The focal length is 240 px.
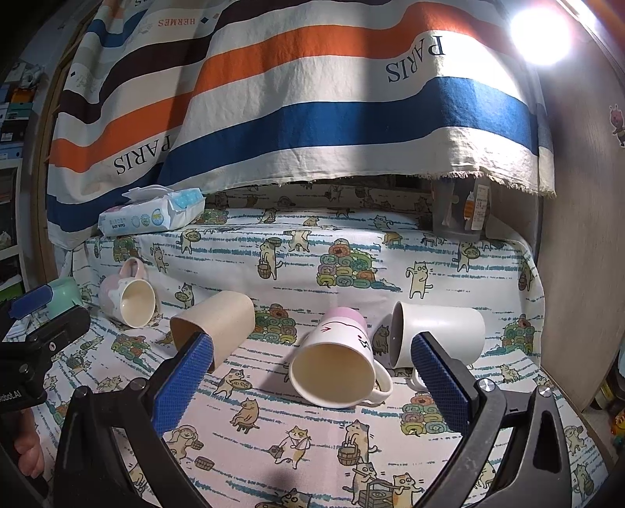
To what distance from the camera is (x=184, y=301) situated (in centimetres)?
35.2

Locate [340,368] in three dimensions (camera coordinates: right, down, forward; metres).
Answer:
(0.026, 0.099, 0.211)

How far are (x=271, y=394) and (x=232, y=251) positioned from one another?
19.1cm

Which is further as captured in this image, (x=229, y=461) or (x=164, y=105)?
(x=164, y=105)

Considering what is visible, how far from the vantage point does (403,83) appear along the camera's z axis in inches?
9.72

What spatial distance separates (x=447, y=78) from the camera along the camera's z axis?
0.565 feet

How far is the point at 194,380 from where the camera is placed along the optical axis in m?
0.081

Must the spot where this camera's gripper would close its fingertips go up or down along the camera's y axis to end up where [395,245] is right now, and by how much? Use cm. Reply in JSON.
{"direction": "up", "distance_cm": 5.9}

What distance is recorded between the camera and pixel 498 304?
0.909 ft

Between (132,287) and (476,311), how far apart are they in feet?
1.663

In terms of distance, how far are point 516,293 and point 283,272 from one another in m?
0.358

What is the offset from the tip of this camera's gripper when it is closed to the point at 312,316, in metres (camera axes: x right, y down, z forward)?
(-0.001, 0.037, 0.198)

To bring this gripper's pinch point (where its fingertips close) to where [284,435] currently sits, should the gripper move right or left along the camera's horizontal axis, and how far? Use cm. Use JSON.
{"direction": "left", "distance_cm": 2.6}

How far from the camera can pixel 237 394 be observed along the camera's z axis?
0.219 m

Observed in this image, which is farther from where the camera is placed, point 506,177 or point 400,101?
point 400,101

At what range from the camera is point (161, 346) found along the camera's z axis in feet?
0.916

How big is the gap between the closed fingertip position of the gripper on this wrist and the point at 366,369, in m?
0.100

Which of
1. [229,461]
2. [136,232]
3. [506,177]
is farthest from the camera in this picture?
[136,232]

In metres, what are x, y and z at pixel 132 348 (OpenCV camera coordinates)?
(-0.253, 0.119, 0.251)

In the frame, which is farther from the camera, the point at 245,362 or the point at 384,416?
the point at 245,362

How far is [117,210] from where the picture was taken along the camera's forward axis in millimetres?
320

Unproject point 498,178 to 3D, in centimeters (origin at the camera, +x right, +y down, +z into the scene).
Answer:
(19.7, -9.1, 18.7)

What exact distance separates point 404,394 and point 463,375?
18.9 cm

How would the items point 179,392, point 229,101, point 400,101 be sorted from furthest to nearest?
point 229,101
point 400,101
point 179,392

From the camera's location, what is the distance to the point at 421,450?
145mm

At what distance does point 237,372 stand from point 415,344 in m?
0.226

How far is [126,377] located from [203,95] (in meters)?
0.425
